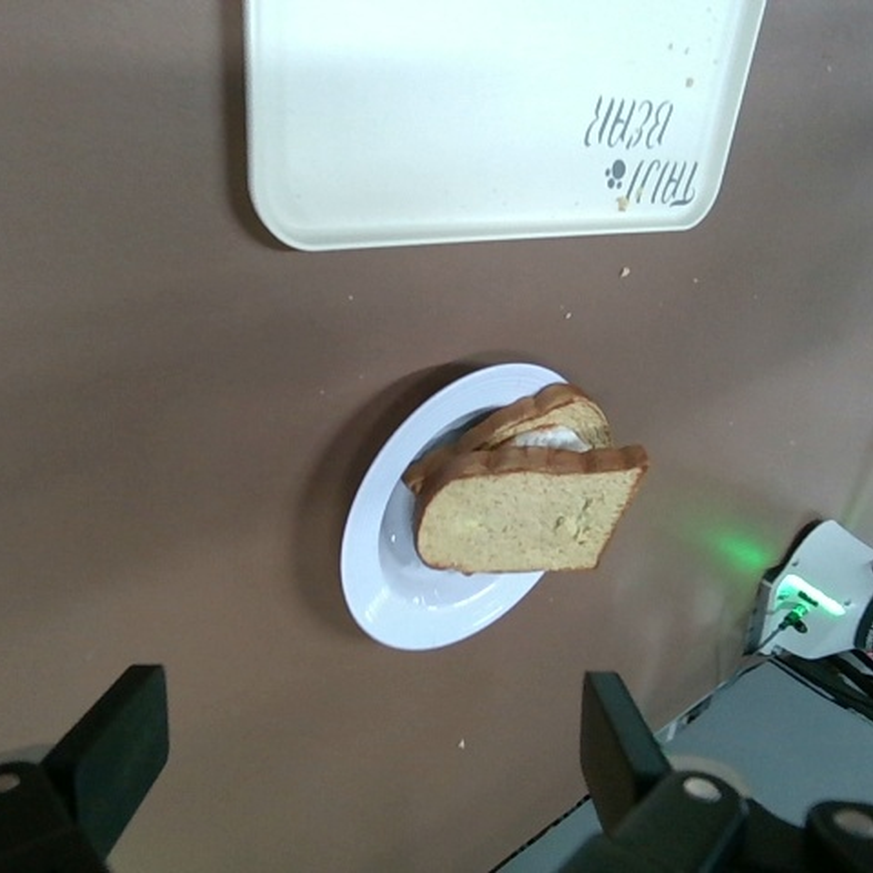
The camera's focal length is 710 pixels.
Would a small move of the gripper to the camera's left take it farther from the slice at pixel (533, 517)? yes
If the gripper swept sideways toward the slice at pixel (533, 517), which of its sides, right or left, would the gripper reach first, as seen from the camera? left
